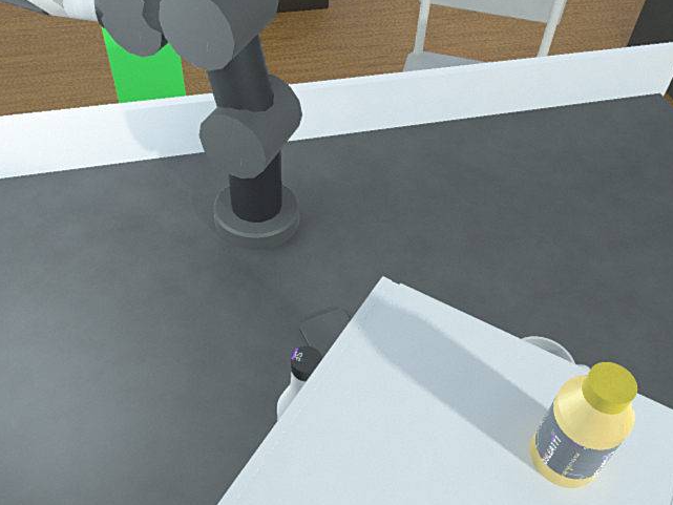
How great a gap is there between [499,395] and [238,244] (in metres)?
0.608

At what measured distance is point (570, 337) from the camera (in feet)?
3.182

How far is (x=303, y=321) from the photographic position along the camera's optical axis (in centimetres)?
95.7

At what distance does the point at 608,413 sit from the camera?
413 millimetres

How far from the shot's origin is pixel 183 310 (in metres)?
0.971

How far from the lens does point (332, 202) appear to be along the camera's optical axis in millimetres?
1137

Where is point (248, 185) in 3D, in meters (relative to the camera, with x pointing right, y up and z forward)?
(-0.128, 0.097, 0.991)

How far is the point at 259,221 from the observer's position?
1.045 m

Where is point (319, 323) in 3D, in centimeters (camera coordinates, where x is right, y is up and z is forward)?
(-2.4, -10.1, 95.6)

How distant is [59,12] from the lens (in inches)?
40.27

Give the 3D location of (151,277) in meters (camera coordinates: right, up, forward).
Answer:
(-0.273, -0.037, 1.009)

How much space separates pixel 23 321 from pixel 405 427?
0.659m

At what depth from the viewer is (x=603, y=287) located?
40.86 inches

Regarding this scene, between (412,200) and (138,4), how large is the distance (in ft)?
1.681

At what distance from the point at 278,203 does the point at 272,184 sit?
50 millimetres

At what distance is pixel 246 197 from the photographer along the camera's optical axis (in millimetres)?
1011

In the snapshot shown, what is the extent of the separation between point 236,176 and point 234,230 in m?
0.089
